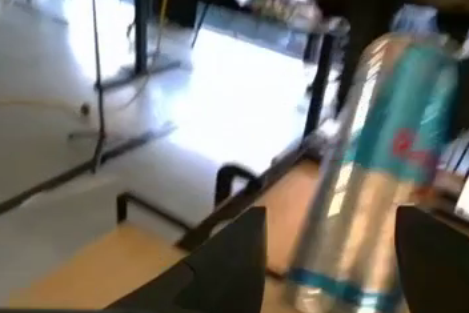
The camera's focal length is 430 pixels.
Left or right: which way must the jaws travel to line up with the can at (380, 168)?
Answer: right
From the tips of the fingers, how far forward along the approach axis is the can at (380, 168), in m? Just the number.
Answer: 0.069
